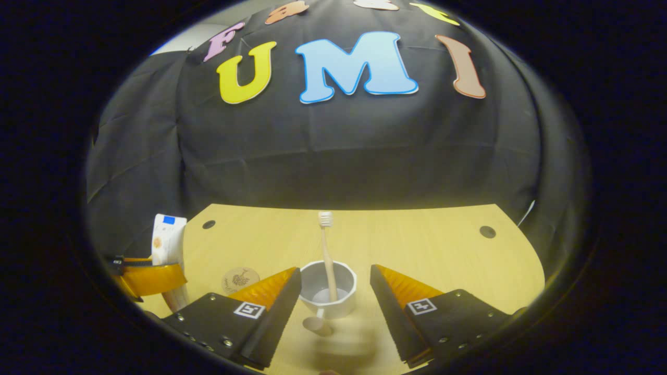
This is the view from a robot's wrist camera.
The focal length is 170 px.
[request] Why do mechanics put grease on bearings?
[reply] Grease reduces friction and wear between the moving parts.
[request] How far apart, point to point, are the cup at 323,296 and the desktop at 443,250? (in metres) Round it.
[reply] 0.27 metres.
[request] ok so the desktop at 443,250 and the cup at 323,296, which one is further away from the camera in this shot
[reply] The desktop.
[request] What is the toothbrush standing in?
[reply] A round metallic-looking cup
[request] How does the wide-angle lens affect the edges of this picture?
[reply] The scene appears in a curved, rounded view with black corners around it.
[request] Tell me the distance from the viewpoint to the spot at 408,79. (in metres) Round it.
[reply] 0.33 metres.
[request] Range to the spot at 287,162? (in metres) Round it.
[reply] 0.54 metres.
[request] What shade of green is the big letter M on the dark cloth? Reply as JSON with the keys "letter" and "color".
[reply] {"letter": "M", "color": "light blue, not green"}
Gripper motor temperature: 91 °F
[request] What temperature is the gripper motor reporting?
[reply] 91 °F
